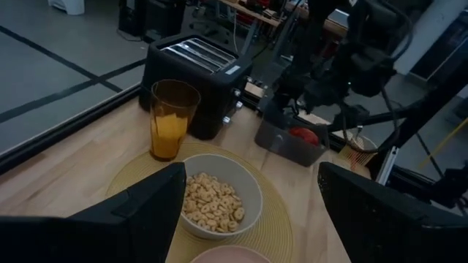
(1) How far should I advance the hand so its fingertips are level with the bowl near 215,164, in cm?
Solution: ~33.5cm
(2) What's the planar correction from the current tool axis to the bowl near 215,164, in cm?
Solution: left by 5.3cm, down by 16.9cm
